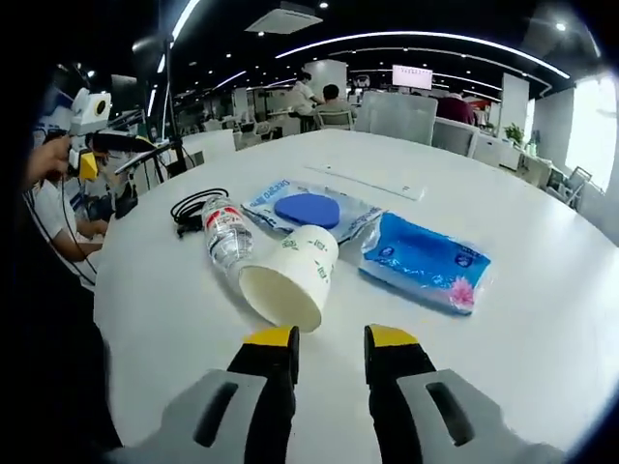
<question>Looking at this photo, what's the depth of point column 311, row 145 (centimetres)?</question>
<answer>75 cm</answer>
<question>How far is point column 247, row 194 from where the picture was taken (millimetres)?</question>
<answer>409 mm</answer>
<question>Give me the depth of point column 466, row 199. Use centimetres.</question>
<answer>39 cm</answer>
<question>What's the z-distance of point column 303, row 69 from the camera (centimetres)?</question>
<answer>421 cm</answer>
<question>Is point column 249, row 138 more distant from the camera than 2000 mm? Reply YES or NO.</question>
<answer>YES</answer>
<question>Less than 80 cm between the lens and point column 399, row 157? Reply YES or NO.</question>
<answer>YES</answer>
